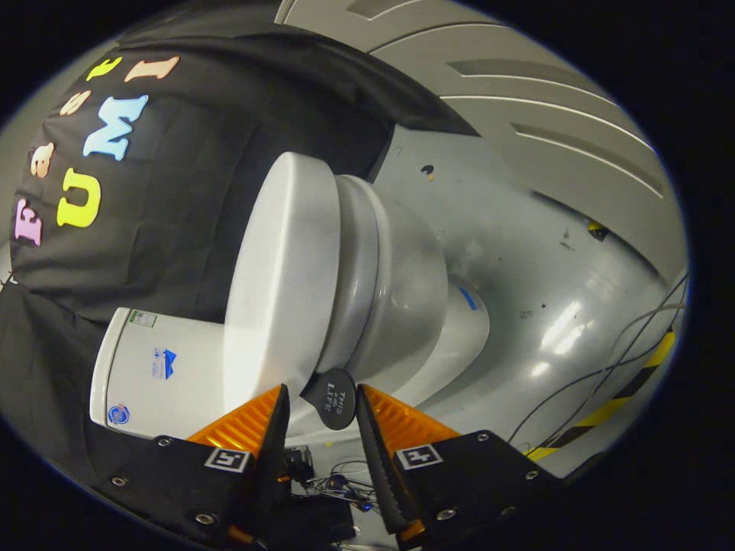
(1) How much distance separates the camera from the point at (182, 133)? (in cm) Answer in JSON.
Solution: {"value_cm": 60.8}
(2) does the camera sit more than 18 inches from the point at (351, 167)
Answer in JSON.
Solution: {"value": true}
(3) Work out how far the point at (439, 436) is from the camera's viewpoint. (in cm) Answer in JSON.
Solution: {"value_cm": 8.3}
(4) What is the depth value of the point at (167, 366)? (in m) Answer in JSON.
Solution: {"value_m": 0.320}
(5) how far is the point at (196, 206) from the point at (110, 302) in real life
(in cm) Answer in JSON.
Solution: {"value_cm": 72.5}
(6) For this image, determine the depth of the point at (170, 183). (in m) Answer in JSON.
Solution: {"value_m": 0.688}
